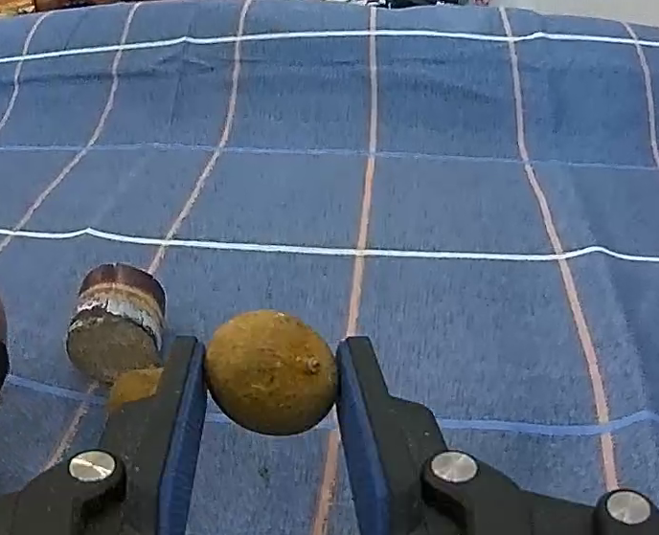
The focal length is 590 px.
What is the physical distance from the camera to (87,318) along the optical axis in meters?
0.184

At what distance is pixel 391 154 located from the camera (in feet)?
1.073

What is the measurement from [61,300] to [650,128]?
1.119 ft

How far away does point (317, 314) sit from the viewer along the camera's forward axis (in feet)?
0.750

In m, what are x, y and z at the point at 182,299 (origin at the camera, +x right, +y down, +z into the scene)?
(-0.060, 0.014, 0.236)

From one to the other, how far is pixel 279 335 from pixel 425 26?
0.297 metres

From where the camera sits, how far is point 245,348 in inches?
4.35

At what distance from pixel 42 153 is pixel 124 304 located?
8.23 inches

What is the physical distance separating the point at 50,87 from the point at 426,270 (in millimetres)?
307

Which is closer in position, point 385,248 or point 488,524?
point 488,524

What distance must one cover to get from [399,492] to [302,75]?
1.038 ft

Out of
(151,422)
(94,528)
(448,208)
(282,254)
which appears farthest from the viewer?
(448,208)

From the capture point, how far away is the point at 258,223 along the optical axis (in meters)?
0.277

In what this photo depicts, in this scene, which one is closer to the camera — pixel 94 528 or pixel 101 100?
pixel 94 528

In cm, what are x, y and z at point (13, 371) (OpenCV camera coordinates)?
(-12.0, 4.3, 20.1)

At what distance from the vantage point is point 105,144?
0.346 m

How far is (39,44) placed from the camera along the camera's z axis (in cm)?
38.8

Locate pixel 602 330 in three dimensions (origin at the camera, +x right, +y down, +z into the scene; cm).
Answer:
(10.4, 2.6, 20.7)

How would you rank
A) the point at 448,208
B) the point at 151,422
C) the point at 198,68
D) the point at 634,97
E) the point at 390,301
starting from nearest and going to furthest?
the point at 151,422 → the point at 390,301 → the point at 448,208 → the point at 634,97 → the point at 198,68

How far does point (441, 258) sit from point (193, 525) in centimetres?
15.0

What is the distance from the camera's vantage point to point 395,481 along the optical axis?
8.0cm

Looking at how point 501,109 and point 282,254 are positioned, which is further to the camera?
point 501,109

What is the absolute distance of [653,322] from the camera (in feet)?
0.698
